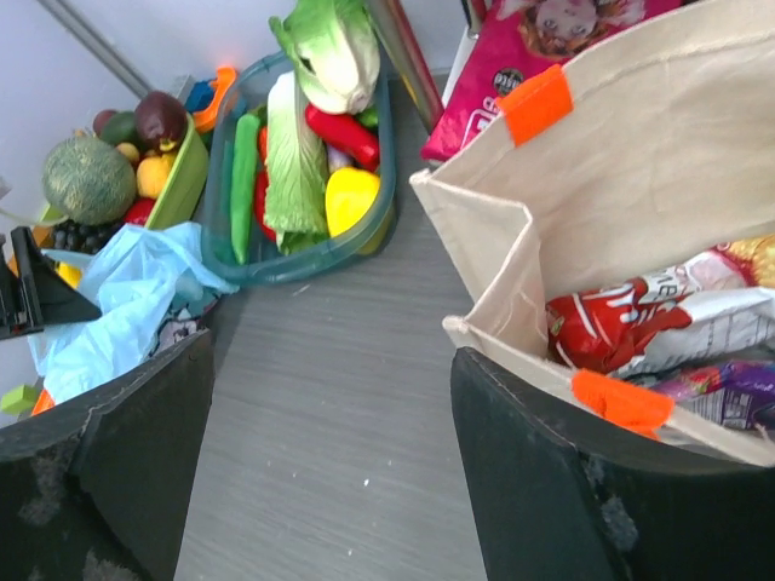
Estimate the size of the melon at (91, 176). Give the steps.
Actual size ≈ 10.9 cm
Edge pixels: (65, 214), (113, 146)
Size in the image = √((113 - 65)² + (214 - 146)²) = 83 px
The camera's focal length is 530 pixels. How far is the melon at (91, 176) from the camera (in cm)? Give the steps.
Depth = focal length · actual size / size in the image = 530 · 10.9 / 83 = 69.6 cm
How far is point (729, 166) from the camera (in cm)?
34.3
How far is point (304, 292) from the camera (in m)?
0.633
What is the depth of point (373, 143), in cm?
58.3
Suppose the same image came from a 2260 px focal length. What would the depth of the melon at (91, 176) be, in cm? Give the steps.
Depth = focal length · actual size / size in the image = 2260 · 10.9 / 83 = 296.8 cm
